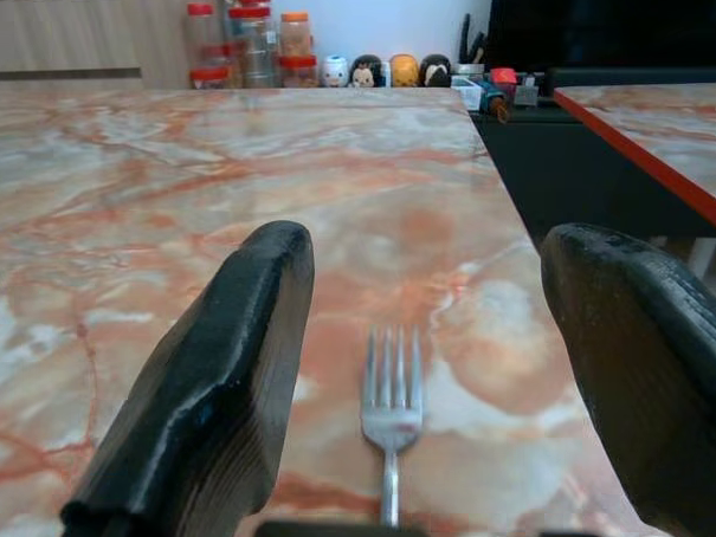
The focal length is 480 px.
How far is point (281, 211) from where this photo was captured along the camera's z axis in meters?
0.338

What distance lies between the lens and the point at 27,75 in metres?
1.089

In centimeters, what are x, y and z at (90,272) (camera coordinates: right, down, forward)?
(-15.6, 0.2, 27.4)

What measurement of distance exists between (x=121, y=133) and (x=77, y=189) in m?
0.183

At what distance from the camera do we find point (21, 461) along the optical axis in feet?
0.546

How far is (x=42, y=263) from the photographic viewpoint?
11.22 inches

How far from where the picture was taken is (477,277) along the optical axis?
25.9cm

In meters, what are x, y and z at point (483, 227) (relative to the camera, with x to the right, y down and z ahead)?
(0.081, -0.027, 0.310)

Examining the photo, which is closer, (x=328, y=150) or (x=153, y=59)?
(x=328, y=150)

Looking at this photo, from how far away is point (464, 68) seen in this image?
4.833ft

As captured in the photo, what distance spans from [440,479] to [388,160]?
0.320 m

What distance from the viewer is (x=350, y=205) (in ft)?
1.123

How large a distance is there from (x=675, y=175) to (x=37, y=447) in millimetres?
487

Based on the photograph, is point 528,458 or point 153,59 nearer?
point 528,458

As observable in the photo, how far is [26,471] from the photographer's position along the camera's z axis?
0.535 feet

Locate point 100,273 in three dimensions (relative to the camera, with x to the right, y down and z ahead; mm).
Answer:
(-150, 3, 272)

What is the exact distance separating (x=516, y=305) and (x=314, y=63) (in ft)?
4.365

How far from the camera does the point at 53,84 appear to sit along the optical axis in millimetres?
1096

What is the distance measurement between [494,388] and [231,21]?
1.354 metres

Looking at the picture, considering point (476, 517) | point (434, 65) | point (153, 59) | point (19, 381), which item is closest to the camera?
point (476, 517)

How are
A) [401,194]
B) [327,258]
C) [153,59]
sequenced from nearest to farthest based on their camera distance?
[327,258]
[401,194]
[153,59]

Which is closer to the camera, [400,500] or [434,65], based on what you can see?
[400,500]

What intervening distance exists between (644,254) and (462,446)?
0.114m
